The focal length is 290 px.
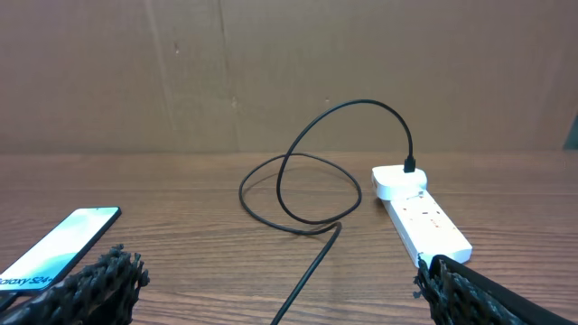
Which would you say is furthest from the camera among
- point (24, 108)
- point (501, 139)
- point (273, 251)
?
point (24, 108)

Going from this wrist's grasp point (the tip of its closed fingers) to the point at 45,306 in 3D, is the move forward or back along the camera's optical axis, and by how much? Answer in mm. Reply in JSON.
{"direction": "back", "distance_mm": 34}

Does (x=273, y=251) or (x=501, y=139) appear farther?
(x=501, y=139)

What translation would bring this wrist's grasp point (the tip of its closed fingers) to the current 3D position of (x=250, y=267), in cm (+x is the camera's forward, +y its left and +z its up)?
(24.7, 4.2, -9.0)

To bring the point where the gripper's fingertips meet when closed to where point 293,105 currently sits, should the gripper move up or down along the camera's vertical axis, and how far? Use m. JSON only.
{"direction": "up", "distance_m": 0.149}

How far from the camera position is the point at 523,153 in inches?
22.53

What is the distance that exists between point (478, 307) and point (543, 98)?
2.149 feet

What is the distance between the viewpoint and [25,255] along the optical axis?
0.367 m

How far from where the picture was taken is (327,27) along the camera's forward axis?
0.530 meters

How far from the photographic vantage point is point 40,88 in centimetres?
64.8

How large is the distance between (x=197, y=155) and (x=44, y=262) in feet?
1.119

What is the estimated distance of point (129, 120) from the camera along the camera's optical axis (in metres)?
0.656

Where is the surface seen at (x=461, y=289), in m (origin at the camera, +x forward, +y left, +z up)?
(0.078, -0.047, -0.034)

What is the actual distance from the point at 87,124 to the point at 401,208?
2.272 ft

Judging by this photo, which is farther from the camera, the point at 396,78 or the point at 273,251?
the point at 396,78

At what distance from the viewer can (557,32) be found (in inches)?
19.42

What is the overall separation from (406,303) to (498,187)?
0.302m

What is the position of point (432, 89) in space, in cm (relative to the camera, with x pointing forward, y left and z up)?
(55.6, -27.8, 13.6)

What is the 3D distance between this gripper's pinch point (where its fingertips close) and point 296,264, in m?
0.262

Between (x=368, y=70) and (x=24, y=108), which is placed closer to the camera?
(x=368, y=70)

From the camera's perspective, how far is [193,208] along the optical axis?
0.461 metres

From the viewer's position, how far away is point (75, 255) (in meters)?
0.361

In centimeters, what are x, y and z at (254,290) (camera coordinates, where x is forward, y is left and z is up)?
(31.2, 3.4, -13.8)

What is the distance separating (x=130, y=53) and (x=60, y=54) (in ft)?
0.525

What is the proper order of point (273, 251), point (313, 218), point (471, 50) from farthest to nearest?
point (471, 50) → point (313, 218) → point (273, 251)

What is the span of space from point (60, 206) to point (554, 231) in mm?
727

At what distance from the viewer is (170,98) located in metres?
0.622
